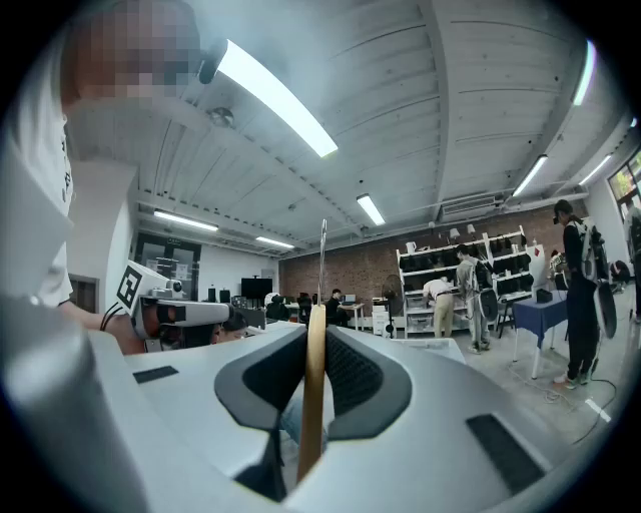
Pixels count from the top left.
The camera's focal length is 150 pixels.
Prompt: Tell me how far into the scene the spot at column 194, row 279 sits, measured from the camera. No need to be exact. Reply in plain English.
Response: From the viewpoint of this photo, the spot at column 194, row 279 is 143in away.

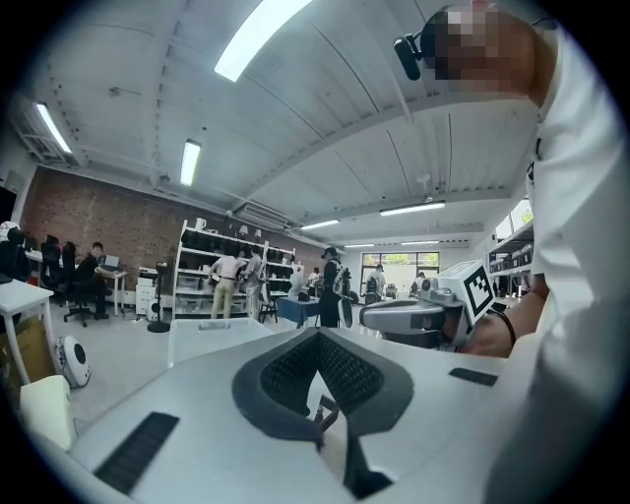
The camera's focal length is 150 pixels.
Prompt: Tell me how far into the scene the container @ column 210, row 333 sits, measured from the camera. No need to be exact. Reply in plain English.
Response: From the viewpoint of this photo, the container @ column 210, row 333 is 24in away.

